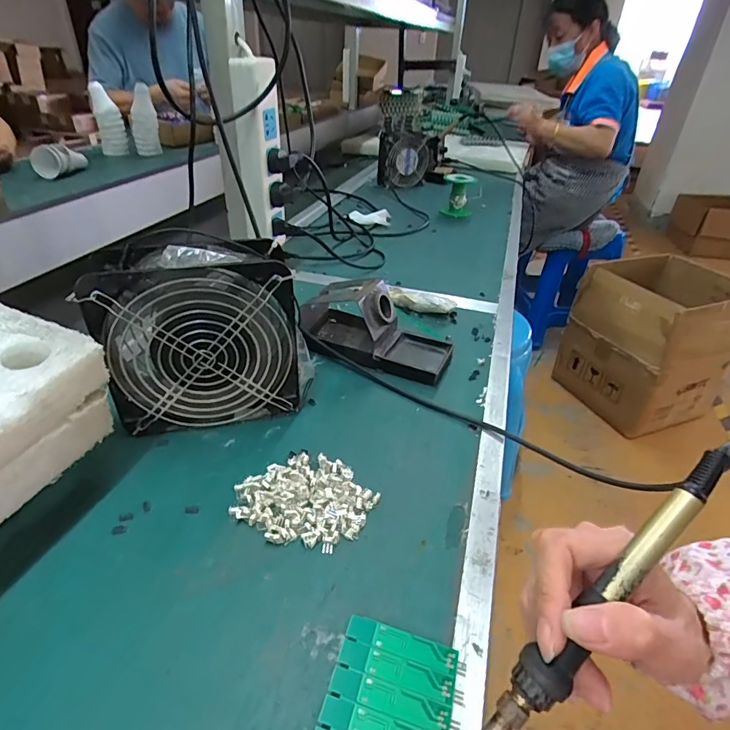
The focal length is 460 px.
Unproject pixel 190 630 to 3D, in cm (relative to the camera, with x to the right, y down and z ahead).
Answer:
(-10.2, 15.4, 26.6)

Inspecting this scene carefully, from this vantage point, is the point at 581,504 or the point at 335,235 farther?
the point at 581,504

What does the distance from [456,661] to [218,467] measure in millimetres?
223

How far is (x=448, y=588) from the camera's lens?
0.29m

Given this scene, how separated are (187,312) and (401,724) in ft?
0.95

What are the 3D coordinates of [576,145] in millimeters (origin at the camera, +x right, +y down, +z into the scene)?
(689, -713, 1488)

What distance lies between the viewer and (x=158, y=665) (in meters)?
0.25

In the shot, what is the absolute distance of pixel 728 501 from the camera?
4.445ft

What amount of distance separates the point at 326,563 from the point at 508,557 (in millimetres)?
978

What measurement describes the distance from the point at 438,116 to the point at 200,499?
5.953 feet

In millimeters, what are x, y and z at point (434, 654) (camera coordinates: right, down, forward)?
(39, 160, 254)

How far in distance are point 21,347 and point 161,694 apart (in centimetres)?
22.2

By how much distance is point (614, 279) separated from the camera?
1.53 metres

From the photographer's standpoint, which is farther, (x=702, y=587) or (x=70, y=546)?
(x=70, y=546)

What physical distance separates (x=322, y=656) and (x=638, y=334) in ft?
4.91

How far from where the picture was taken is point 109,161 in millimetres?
1308

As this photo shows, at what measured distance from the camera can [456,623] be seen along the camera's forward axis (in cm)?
27.3

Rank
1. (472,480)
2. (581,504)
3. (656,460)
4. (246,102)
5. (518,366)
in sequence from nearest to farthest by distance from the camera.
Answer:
(472,480)
(246,102)
(518,366)
(581,504)
(656,460)

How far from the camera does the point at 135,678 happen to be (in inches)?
9.72

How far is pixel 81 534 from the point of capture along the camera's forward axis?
314mm

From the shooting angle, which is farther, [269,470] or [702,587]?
[269,470]

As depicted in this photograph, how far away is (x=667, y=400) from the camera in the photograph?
1514 mm

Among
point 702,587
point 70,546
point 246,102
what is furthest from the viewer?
point 246,102
